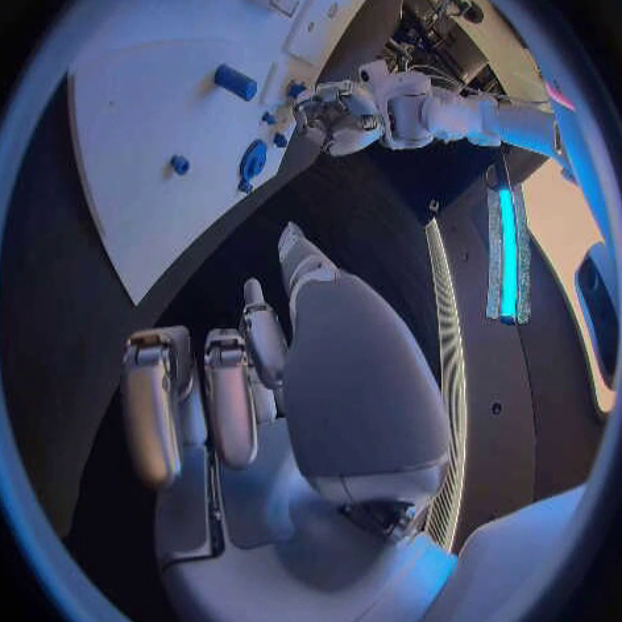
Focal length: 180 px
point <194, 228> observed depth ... 0.23 m
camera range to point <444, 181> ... 2.14 m
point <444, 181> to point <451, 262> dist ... 1.25 m
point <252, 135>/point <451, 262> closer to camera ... Point <252, 135>
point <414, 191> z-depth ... 2.45 m
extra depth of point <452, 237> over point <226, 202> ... 1.73 m
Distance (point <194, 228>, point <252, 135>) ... 0.15 m
